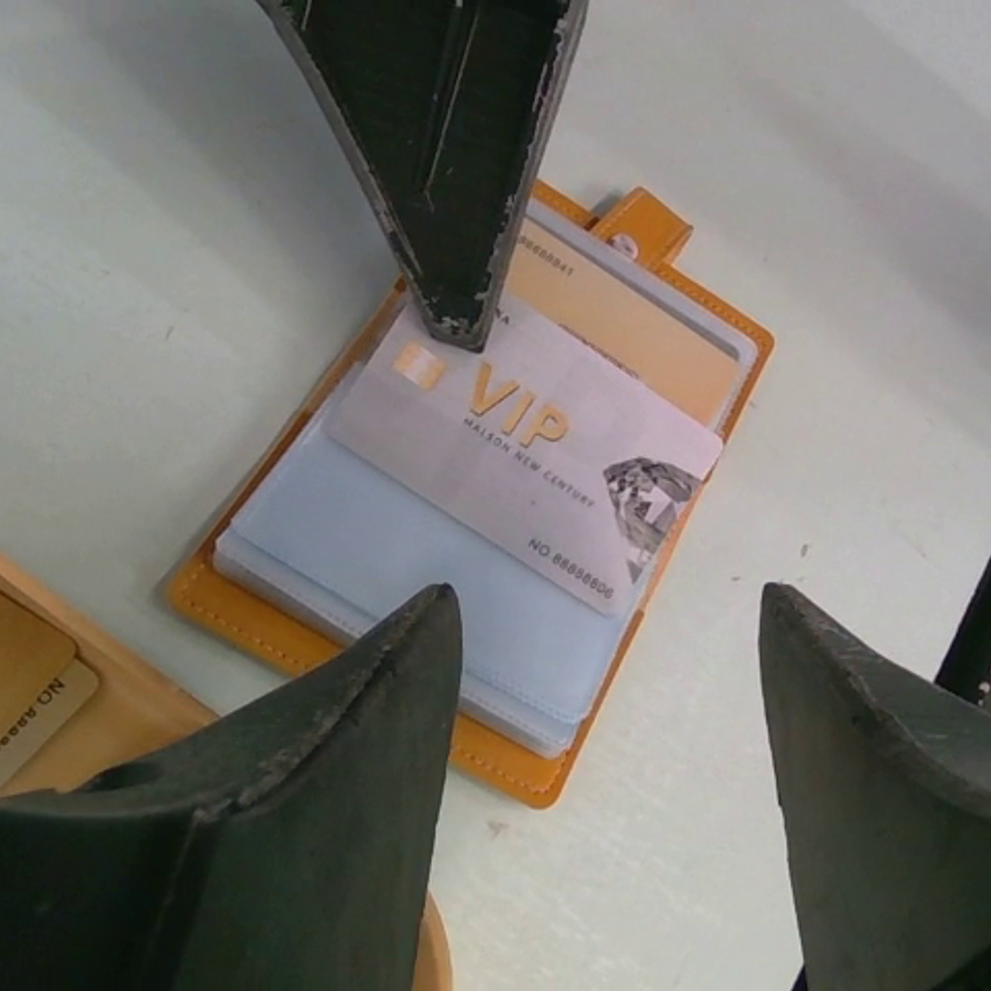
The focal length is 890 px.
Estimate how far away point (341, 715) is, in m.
0.089
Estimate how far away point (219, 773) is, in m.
0.072
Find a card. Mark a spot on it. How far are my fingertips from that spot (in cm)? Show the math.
Where the fingertips would meet: at (608, 604), depth ≈ 14.9 cm
Card: at (519, 432), depth ≈ 22.1 cm
Forward = object depth - fingertip depth = 22.1 - 14.9 = 7.2 cm
Right of the fingertips ≈ -2.3 cm
Down from the fingertips ≈ -3.4 cm
Total distance = sqrt(forward^2 + right^2 + down^2) = sqrt(7.2^2 + (-2.3)^2 + (-3.4)^2) = 8.3 cm
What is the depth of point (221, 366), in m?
0.226
